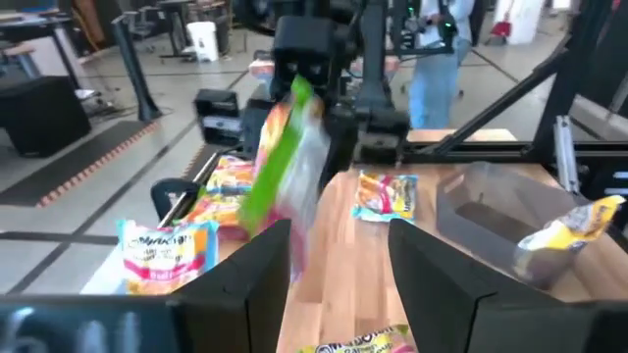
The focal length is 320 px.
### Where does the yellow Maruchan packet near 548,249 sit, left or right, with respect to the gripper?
I'm going with right.

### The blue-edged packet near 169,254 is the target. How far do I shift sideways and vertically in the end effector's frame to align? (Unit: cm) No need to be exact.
Go 20 centimetres left and 18 centimetres down.

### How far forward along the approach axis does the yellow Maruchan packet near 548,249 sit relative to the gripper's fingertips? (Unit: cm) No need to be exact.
About 24 centimetres along the axis.

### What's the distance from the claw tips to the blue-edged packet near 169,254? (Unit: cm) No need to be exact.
It's 37 centimetres.

